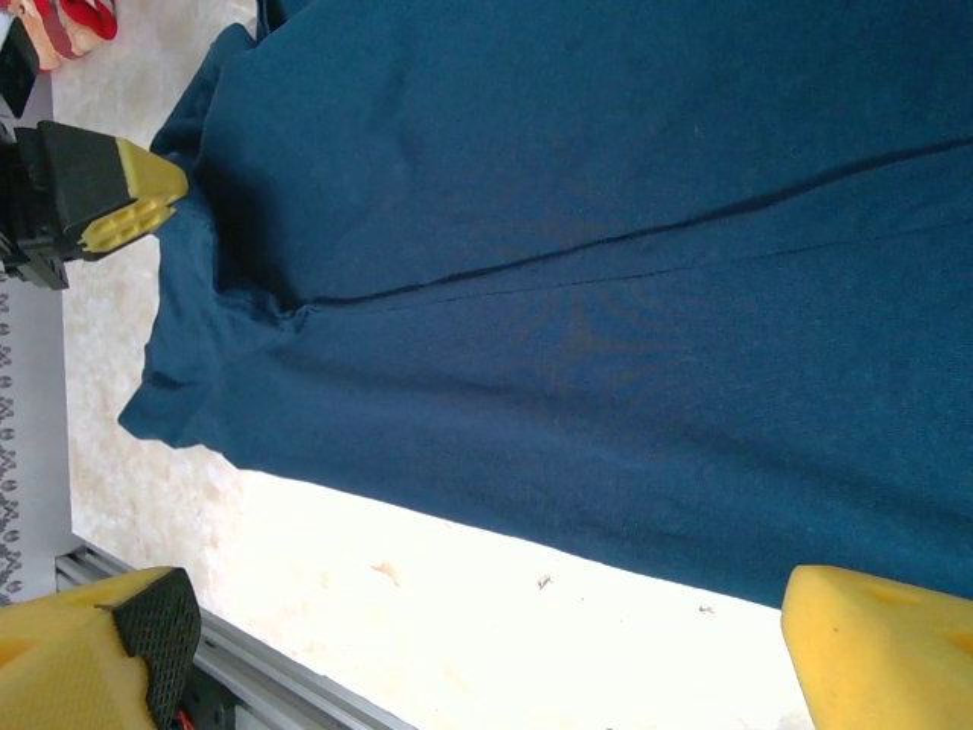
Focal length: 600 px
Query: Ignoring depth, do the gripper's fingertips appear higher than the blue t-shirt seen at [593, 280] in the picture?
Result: No.
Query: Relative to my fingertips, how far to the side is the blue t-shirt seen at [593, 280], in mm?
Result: My estimate is 43 millimeters right.
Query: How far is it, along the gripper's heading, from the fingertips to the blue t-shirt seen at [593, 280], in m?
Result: 0.166 meters along the approach axis.
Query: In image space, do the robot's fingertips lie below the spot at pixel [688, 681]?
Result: No.
